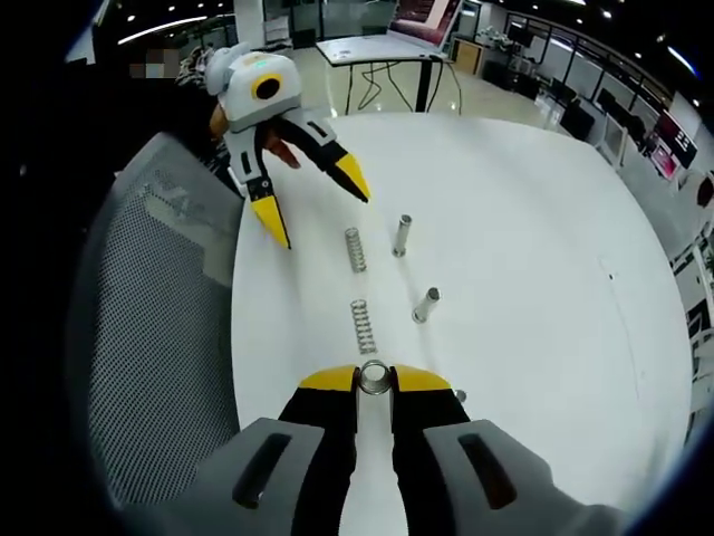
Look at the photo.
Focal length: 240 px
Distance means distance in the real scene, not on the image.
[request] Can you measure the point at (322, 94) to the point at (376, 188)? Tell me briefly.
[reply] Just about 245.9cm.
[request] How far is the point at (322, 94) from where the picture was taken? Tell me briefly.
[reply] Roughly 202.9cm from the viewpoint.
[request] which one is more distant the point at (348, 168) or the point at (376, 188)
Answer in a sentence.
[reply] The point at (376, 188) is more distant.
